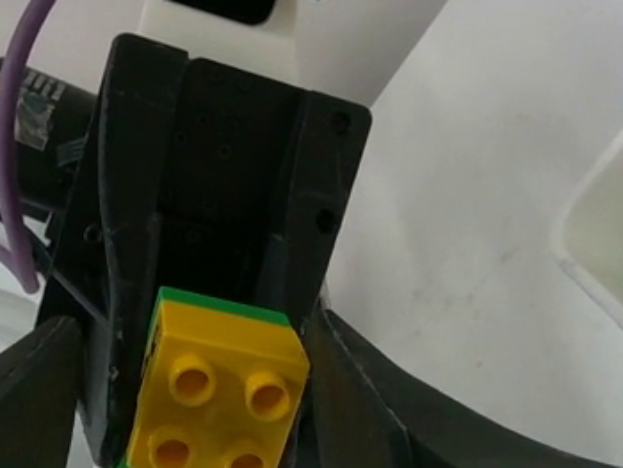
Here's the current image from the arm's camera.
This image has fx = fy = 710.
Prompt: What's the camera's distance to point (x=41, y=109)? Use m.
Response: 0.280 m

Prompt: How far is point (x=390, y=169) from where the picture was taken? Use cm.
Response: 58.2 cm

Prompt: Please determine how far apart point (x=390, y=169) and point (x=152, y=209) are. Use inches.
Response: 16.1 in

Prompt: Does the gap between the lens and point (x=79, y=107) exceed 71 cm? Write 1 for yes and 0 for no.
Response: 0

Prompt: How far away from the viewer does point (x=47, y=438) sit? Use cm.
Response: 11.5 cm

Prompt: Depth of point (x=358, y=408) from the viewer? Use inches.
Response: 4.0 in

